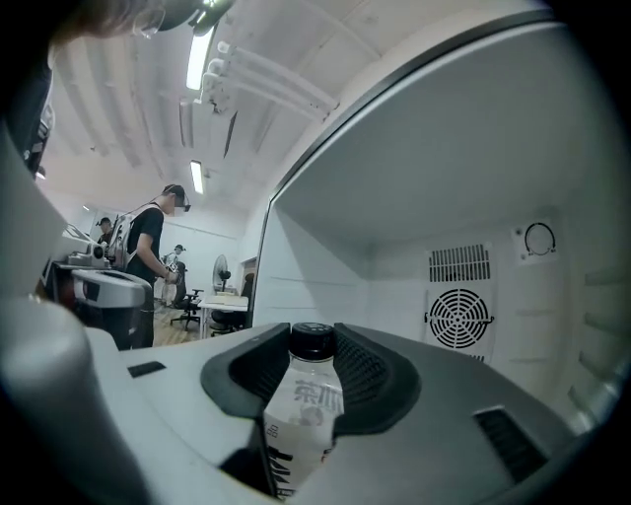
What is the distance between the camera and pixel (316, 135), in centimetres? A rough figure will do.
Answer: Pixel (316, 135) sits about 144 cm away.
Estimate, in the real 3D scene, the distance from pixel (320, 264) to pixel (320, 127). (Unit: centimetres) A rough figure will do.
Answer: I'd say 184 cm.
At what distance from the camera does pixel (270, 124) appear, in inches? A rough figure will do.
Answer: Around 69 in.
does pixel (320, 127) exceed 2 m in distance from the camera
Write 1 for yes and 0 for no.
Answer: 0
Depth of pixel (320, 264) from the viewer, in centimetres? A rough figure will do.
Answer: Close to 24 cm.
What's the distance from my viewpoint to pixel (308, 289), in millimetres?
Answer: Roughly 224 mm from the viewpoint.
